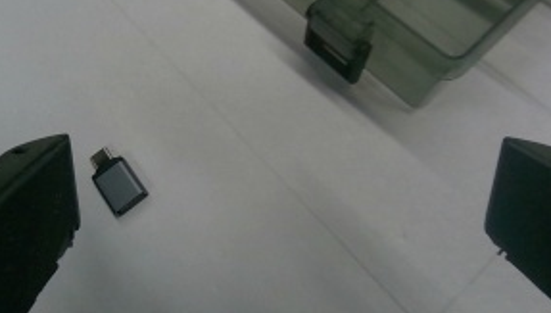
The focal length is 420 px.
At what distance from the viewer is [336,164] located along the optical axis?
6.41 inches

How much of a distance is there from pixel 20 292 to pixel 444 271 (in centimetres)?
13.1

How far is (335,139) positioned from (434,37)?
0.198 ft

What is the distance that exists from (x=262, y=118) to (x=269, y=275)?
60mm

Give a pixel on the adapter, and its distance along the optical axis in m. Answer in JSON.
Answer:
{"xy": [119, 183], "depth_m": 0.155}

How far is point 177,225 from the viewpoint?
158 mm

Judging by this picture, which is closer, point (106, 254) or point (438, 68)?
point (438, 68)

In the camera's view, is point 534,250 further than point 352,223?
No

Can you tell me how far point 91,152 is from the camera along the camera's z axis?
0.551ft

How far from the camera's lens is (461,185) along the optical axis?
159mm

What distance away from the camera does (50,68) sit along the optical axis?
180 millimetres

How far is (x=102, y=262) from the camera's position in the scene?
156mm

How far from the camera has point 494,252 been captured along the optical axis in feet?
0.500

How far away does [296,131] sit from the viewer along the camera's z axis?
0.167 m

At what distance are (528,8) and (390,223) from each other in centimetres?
8.5

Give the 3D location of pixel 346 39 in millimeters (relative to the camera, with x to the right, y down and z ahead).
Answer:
(24, -40, 143)

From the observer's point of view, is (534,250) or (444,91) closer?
(534,250)

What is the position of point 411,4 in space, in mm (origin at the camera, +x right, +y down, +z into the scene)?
(58, -65, 178)
